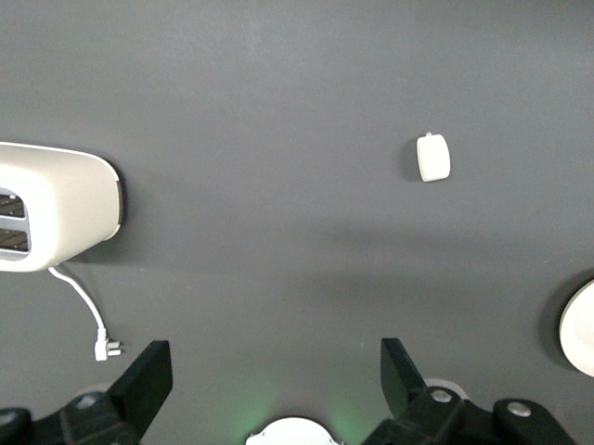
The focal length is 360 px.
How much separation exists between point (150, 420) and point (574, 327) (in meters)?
0.679

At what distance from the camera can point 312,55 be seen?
491 mm

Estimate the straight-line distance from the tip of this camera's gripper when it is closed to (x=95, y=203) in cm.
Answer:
41.7

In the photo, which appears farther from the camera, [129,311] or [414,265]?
[129,311]

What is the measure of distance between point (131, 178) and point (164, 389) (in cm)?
47.5

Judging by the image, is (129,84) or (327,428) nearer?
(129,84)

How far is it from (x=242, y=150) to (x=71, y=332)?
0.452 metres

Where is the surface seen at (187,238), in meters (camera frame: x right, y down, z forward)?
(-0.179, 0.020, 0.575)

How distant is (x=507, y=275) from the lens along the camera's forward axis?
568 millimetres

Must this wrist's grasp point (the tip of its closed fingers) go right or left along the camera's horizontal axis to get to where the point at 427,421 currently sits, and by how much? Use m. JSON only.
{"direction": "right", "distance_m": 0.044}

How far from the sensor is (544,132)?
1.658 ft

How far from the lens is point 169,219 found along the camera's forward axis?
56.7 cm

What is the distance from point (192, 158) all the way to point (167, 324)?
0.960ft

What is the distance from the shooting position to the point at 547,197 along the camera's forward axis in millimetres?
531

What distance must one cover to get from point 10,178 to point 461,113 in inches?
22.05

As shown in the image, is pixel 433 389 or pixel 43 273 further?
pixel 43 273

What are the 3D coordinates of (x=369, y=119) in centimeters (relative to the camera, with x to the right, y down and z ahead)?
(10.0, -15.3, 51.2)

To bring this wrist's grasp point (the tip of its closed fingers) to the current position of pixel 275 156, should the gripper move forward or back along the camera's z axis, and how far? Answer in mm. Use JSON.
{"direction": "forward", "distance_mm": 368}

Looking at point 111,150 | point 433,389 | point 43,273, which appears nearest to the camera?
point 433,389

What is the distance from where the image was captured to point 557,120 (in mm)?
500

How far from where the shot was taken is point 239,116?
51.8 centimetres

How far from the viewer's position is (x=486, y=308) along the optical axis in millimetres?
586

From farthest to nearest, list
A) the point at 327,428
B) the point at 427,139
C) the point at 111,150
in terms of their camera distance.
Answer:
the point at 327,428, the point at 111,150, the point at 427,139

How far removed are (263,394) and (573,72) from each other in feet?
2.287

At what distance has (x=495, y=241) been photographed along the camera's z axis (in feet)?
1.816

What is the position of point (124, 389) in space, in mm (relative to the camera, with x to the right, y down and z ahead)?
(-56, 53, 115)

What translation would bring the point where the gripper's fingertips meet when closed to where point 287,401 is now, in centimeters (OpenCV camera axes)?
(-1.3, 26.0, 49.2)
